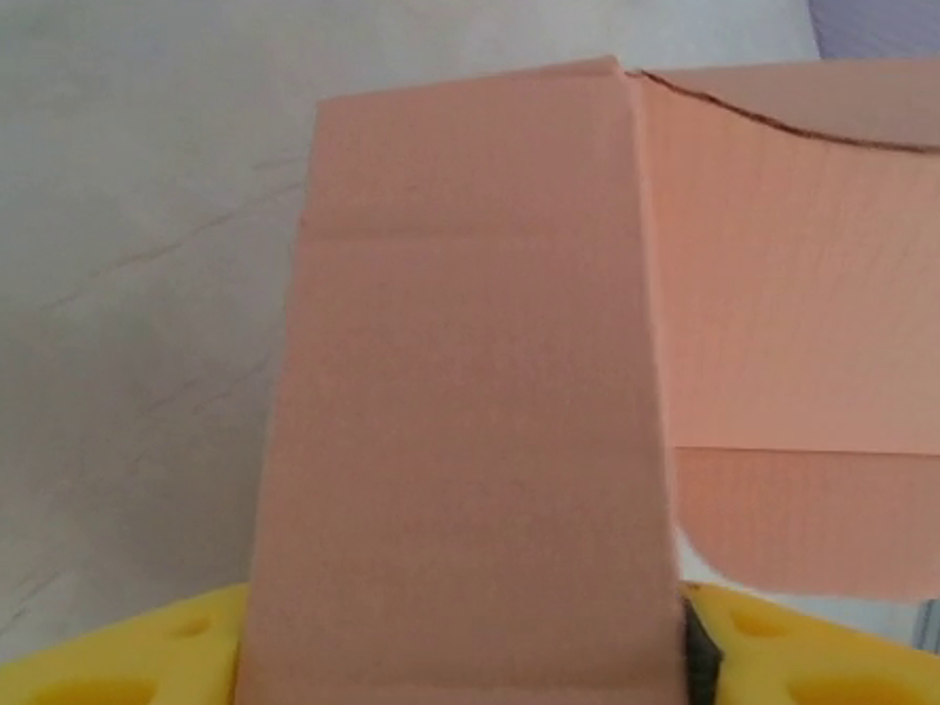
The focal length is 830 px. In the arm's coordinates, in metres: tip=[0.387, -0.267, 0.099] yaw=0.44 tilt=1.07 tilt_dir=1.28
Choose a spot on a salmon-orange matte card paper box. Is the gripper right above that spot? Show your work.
Salmon-orange matte card paper box: at (799, 312)
Spot straight below the gripper: (93, 596)
Error right in the image ≈ 0.062 m
Error up in the image ≈ 0.046 m
Image right, in the arm's axes = (cos(yaw), sin(yaw)) = (cos(0.44), sin(0.44)) = (0.905, 0.426)
Image up, in the arm's axes = (-sin(yaw), cos(yaw)) = (-0.426, 0.905)
Move = error right · image right + error up · image up = 0.062 · (0.905, 0.426) + 0.046 · (-0.426, 0.905) = (0.037, 0.068) m
New position = tip + move = (0.387, -0.267) + (0.037, 0.068) = (0.424, -0.199) m
Distance to move = √(0.037² + 0.068²) = 0.077 m
Lined up (within 0.02 m)? 0.077 ≥ 0.02, so no
